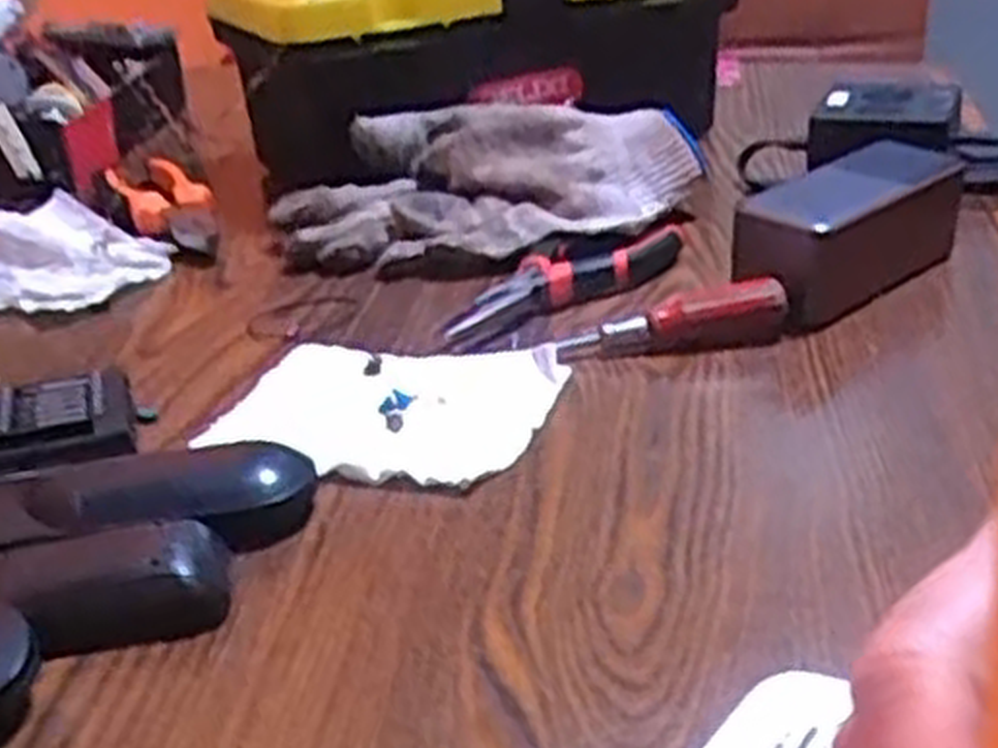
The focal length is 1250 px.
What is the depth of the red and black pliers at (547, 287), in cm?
60.0
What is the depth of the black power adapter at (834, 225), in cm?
60.1
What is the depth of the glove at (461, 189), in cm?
67.1
